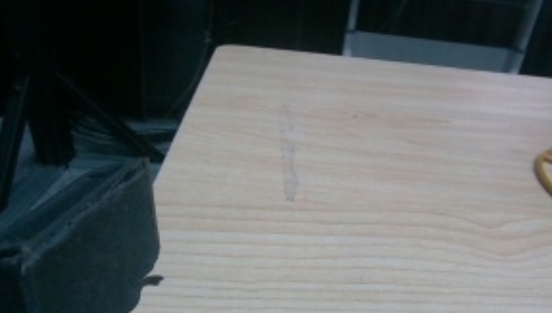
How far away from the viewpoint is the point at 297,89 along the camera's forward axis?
427mm

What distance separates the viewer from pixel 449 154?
32.4 cm

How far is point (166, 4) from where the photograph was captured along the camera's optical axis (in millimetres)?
1418

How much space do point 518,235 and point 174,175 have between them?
215 millimetres

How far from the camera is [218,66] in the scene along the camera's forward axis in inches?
18.55

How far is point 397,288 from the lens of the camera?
0.194m

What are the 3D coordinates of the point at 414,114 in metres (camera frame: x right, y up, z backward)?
(0.134, 0.041, -0.392)

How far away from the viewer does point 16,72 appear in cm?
122.3

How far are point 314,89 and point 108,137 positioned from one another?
120.8cm

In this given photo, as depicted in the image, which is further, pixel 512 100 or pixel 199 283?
pixel 512 100

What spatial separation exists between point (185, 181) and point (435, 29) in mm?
1809

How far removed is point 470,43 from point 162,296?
6.424 feet

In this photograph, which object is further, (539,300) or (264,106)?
(264,106)

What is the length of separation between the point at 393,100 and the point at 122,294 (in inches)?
15.01

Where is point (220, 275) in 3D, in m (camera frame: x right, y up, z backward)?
(-0.026, -0.056, -0.199)

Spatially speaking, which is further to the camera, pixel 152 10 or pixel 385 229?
pixel 152 10

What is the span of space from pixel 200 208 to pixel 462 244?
0.150 meters

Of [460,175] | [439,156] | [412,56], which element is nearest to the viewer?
[460,175]

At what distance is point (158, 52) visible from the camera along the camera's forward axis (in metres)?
1.511

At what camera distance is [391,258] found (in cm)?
21.4

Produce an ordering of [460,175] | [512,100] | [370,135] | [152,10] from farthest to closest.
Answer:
[152,10] > [512,100] > [370,135] > [460,175]

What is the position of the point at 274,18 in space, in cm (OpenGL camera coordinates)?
(-0.4, 56.8, -172.9)

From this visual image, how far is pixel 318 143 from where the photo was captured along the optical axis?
1.062 ft
